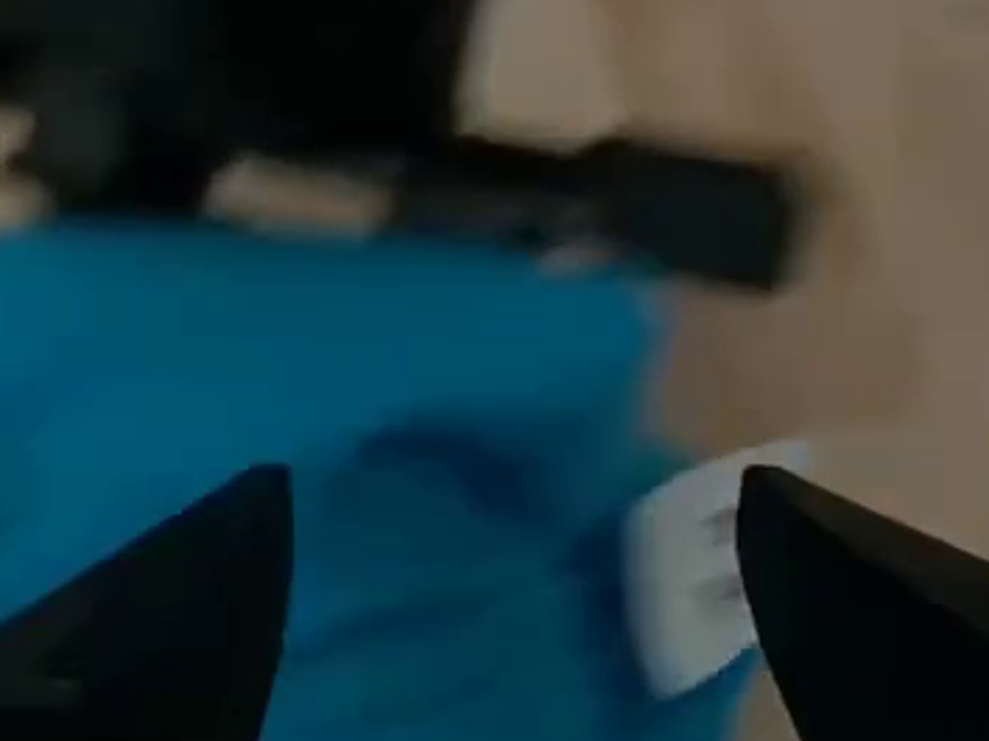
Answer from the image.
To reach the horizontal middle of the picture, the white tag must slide left.
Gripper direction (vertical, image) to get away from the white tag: up.
